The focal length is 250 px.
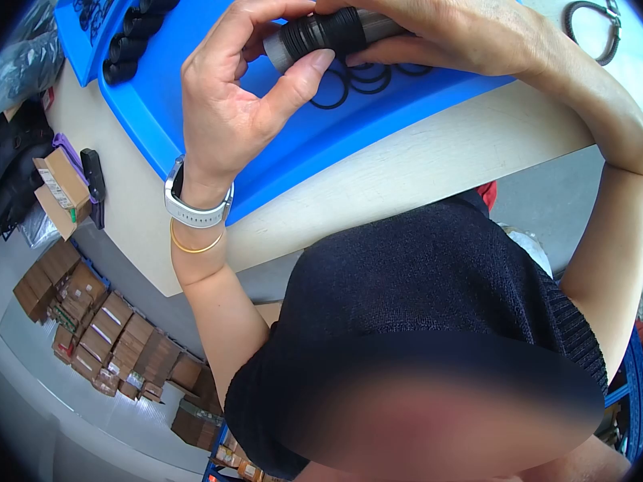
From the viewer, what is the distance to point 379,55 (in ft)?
0.372

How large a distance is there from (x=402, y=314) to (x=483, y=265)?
0.235ft

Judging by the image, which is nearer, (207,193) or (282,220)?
(207,193)

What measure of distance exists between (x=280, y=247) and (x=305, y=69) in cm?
24.0

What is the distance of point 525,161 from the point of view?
0.548 ft

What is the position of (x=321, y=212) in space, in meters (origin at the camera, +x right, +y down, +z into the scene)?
(0.000, -0.032, 0.272)

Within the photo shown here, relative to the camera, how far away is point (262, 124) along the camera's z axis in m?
0.123

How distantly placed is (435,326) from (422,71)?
0.625ft

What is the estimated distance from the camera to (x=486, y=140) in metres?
0.170

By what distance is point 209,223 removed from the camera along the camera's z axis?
7.95 inches

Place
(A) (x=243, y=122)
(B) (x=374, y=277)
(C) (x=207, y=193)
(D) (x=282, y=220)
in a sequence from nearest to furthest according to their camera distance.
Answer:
(A) (x=243, y=122) → (C) (x=207, y=193) → (B) (x=374, y=277) → (D) (x=282, y=220)

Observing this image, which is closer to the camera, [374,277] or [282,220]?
[374,277]

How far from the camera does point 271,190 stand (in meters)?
0.220

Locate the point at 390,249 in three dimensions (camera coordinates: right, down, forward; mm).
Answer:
(61, 7, 211)

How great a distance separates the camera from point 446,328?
145 mm

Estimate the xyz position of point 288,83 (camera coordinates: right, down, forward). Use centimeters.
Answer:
(-1.8, -8.2, 10.9)

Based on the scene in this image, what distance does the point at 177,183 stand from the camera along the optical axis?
18.3 centimetres

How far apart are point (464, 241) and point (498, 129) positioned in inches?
4.27

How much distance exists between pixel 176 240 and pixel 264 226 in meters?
0.111

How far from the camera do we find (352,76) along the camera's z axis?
16.6cm

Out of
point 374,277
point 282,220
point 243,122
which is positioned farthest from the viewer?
point 282,220

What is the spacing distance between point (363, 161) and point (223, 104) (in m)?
0.144
